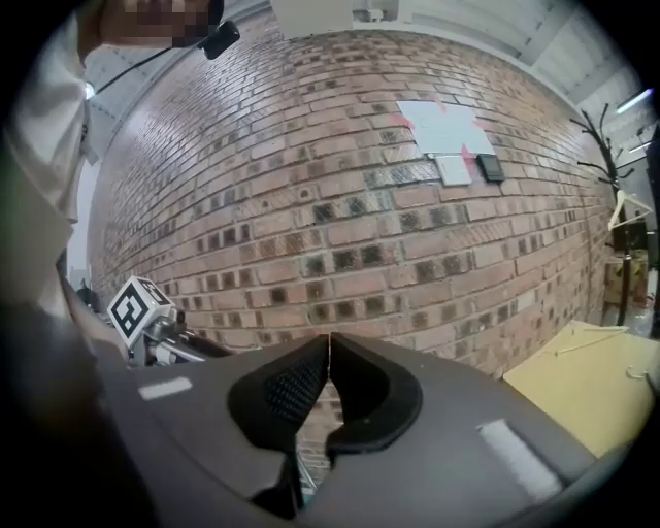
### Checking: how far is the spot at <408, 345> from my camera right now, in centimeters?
33.9 centimeters

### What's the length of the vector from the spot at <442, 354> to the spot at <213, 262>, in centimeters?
70.8 centimeters

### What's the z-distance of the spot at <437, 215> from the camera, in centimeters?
32.9 centimeters

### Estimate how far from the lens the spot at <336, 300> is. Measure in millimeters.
363 millimeters

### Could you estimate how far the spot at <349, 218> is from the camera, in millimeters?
360 millimeters

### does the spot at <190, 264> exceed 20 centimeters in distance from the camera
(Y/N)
Y

